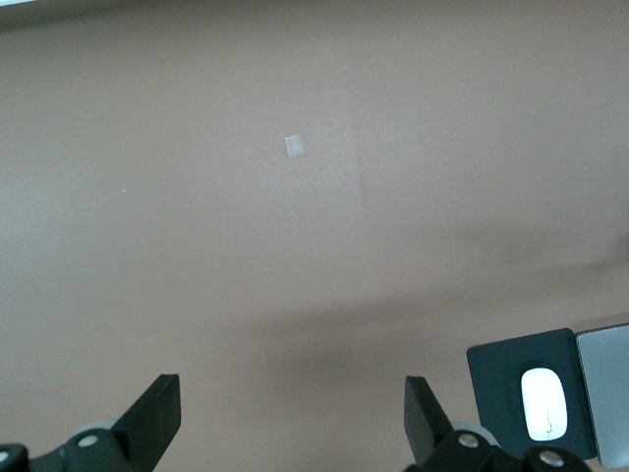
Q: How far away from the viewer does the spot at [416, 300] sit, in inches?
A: The depth is 23.0 in.
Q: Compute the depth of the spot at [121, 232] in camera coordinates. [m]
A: Somewhere near 0.605 m.
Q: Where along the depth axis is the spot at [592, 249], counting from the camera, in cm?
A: The depth is 56.3 cm.
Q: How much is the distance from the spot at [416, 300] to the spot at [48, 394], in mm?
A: Straight line: 622 mm.
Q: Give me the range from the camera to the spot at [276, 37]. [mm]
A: Somewhere near 569 mm.
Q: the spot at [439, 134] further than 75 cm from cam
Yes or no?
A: no
